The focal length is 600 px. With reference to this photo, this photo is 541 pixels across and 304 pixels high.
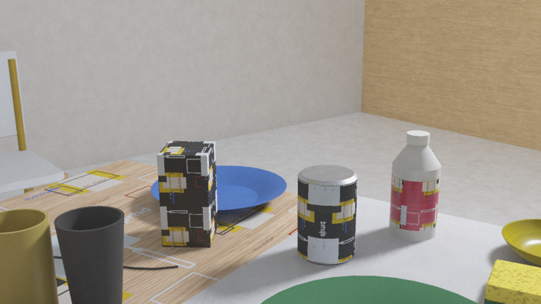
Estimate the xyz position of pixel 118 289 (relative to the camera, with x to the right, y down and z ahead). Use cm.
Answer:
(-15.7, 14.2, 62.0)

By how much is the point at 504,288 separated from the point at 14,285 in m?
0.497

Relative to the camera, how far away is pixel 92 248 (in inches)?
23.00

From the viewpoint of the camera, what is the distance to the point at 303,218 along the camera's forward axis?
0.740m

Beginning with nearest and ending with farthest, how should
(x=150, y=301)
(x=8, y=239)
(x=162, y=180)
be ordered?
(x=8, y=239) → (x=150, y=301) → (x=162, y=180)

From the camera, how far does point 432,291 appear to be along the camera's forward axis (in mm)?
642

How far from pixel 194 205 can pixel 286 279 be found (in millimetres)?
159

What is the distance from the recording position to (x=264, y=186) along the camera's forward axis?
39.41 inches

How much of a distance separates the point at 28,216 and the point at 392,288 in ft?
1.290

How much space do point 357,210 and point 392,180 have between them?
0.121 m

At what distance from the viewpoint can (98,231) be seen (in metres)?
0.581

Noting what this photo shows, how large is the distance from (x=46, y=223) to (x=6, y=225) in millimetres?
58

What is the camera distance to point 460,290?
683 mm

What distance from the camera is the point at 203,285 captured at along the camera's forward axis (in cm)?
70.0

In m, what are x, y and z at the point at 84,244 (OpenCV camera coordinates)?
(-0.179, 0.089, 0.581)

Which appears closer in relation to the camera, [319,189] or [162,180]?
[319,189]

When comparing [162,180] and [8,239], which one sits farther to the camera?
[162,180]

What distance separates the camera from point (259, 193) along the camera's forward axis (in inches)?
38.61

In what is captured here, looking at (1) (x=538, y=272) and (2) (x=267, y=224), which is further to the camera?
(2) (x=267, y=224)

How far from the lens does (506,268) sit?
2.239 ft

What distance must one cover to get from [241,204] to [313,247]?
22.6 cm

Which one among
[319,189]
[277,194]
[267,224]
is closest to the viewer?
[319,189]

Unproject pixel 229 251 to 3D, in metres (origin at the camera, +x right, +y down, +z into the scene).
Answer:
(-0.054, 0.130, 0.785)
